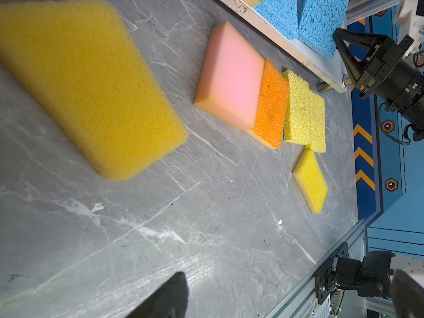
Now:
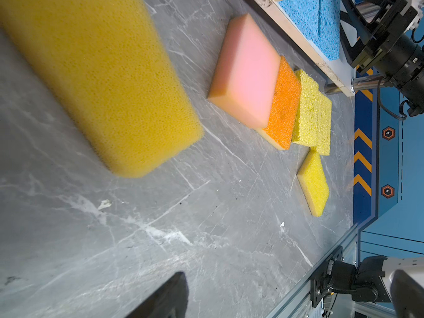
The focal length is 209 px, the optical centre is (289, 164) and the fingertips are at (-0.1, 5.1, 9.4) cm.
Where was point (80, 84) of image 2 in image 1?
[66, 98]
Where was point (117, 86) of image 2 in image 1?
[100, 97]
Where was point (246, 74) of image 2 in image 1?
[228, 78]
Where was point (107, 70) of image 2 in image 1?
[90, 84]
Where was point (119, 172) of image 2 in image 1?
[108, 176]
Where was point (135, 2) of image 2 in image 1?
[114, 20]
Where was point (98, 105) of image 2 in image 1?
[83, 115]
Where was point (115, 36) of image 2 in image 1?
[96, 52]
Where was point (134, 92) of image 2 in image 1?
[117, 102]
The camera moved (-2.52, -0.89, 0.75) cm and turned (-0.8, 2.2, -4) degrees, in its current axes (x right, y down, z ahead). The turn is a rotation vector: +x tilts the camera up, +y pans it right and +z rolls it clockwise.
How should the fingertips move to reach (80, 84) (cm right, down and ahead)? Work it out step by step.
In image 1: (66, 98)
Lens distortion: small
Corrected for the turn = (66, 98) rotated by (0.8, -2.2, 4) degrees = (52, 75)
Parallax in x = 52 - 80 = -28 px
Pixels from centre = 52 - 289 = -237 px
Depth = (focal length * move right - pixels from centre * move ahead) / parallax = (209 * (-2.52) - (-237) * 0.75) / (-28) = (-526.68 - (-177.75)) / (-28) = -348.93 / (-28) = 12.5 cm
Right of the camera ~ -12.5 cm
Down from the camera ~ -4.4 cm
Offset = (right, down, depth) - fingertips = (-12.5, -4.4, 12.5) - (-0.1, 5.1, 9.4) = (-12.4, -9.5, 3.1) cm
Is that point where the fingertips would close? no
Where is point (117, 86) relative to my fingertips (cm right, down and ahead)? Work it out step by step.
In image 1: (100, 97)
Lens distortion: small
Corrected for the turn = (100, 97) rotated by (0.8, -2.2, 4) degrees = (89, 77)
Parallax in x = 89 - 117 = -28 px
Pixels from centre = 89 - 289 = -200 px
Depth = (focal length * move right - pixels from centre * move ahead) / parallax = (209 * (-2.52) - (-200) * 0.75) / (-28) = (-526.68 - (-150)) / (-28) = -376.68 / (-28) = 13.5 cm
Right of the camera ~ -11.2 cm
Down from the camera ~ -4.7 cm
Offset = (right, down, depth) - fingertips = (-11.2, -4.7, 13.5) - (-0.1, 5.1, 9.4) = (-11.1, -9.8, 4.1) cm
Is that point where the fingertips would close? no
